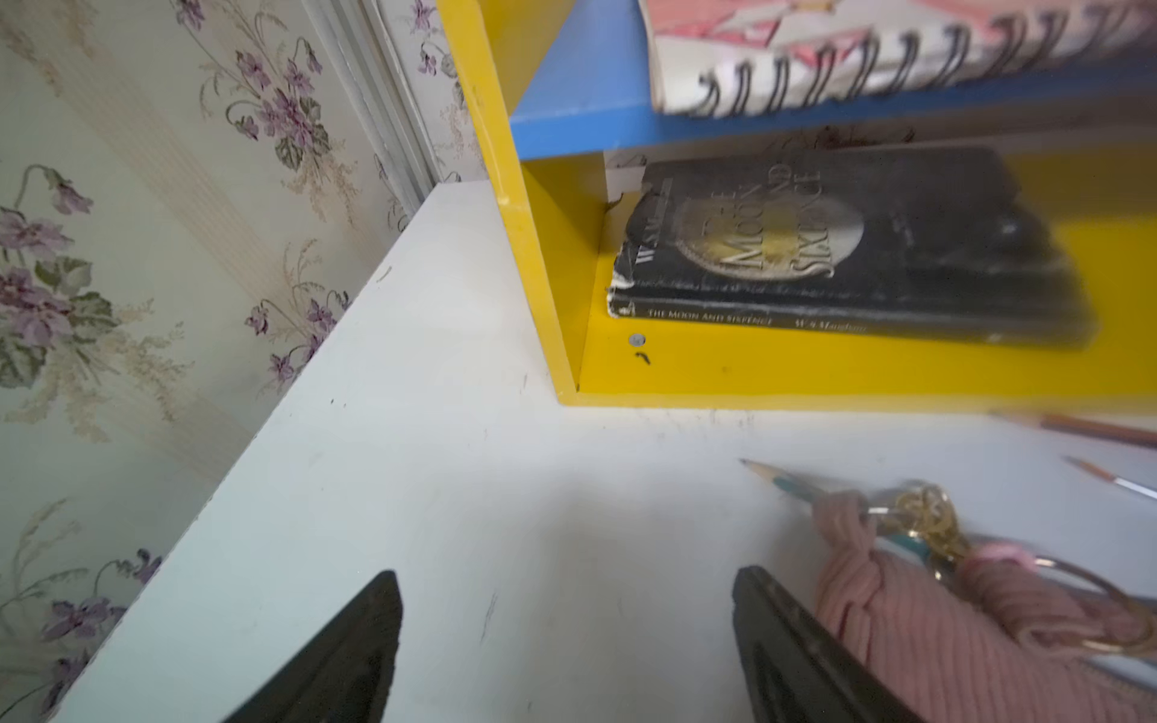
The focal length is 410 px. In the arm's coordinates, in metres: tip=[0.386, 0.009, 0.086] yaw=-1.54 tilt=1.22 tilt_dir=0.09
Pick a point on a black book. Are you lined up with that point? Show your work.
Black book: pixel (853, 242)
Going straight down, the gripper lands at: (604, 652)
Error right in the image: about 0.154 m
Error up in the image: about 0.172 m
Image right, in the arm's axes = (cos(yaw), sin(yaw)) = (cos(-1.54), sin(-1.54)) = (0.031, -1.000)
Image up, in the arm's axes = (-sin(yaw), cos(yaw)) = (1.000, 0.031)
Move = error right * image right + error up * image up = 0.154 * (0.031, -1.000) + 0.172 * (1.000, 0.031) = (0.177, -0.149) m
Goal = tip + move = (0.386, 0.009) + (0.177, -0.149) = (0.563, -0.140) m
Length of the move = sqrt(0.177^2 + (-0.149)^2) = 0.231 m
Lined up (within 0.02 m)? 0.231 >= 0.02, so no
